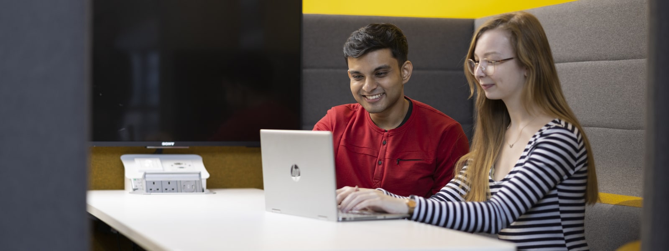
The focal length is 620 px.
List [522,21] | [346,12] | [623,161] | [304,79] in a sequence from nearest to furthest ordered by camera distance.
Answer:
[522,21]
[623,161]
[304,79]
[346,12]

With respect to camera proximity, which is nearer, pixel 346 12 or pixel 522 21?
pixel 522 21

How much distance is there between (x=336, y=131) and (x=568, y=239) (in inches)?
40.1

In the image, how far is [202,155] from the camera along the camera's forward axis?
9.00 ft

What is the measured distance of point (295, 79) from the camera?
2.71 meters

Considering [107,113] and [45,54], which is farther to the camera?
[107,113]

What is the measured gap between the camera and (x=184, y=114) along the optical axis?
8.50 ft

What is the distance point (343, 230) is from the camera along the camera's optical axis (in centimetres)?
135

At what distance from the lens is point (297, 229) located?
138cm

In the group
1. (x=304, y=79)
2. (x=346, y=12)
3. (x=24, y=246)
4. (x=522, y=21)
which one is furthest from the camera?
(x=346, y=12)

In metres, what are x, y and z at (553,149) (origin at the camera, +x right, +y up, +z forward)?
(0.53, -0.06, 1.49)

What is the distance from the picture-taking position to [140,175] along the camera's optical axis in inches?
97.4

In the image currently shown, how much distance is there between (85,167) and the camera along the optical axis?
74 cm

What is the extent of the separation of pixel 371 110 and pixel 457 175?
498 mm

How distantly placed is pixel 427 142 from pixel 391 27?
45 centimetres

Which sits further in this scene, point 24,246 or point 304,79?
point 304,79

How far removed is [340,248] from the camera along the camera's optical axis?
3.68 ft

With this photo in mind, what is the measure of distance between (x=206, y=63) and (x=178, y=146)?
1.20 feet

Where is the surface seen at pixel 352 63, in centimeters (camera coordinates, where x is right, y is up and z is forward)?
(7, 23, 229)

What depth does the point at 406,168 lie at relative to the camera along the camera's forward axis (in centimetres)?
218

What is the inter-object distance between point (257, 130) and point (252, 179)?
26 centimetres

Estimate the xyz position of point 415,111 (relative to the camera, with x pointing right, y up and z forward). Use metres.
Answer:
(0.30, 0.05, 2.31)

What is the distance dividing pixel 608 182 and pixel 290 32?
1436 millimetres
